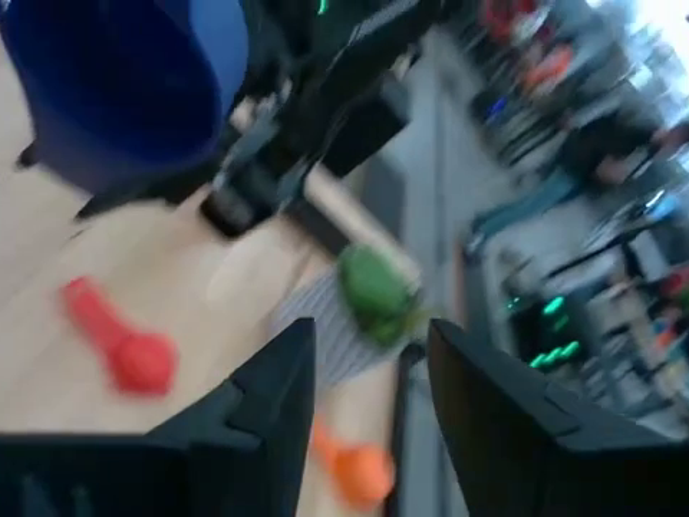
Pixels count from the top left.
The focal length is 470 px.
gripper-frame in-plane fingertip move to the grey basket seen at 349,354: 0.01 meters to the right, 0.23 meters down
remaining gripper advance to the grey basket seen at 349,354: 0.36 meters
